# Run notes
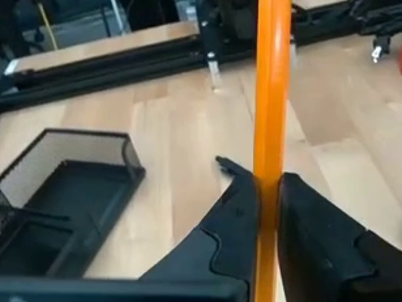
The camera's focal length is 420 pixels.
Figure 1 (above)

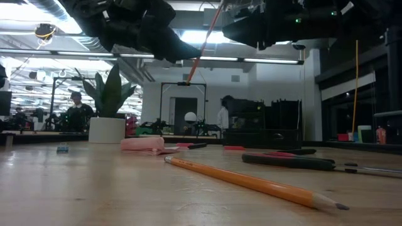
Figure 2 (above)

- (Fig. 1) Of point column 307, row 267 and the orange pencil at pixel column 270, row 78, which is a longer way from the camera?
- The orange pencil at pixel column 270, row 78.
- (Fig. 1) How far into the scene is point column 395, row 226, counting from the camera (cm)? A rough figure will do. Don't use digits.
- Thirty-three centimetres.
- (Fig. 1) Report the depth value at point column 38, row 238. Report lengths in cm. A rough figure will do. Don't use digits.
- Thirty-five centimetres.
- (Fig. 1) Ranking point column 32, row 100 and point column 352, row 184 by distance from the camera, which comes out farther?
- Point column 32, row 100.
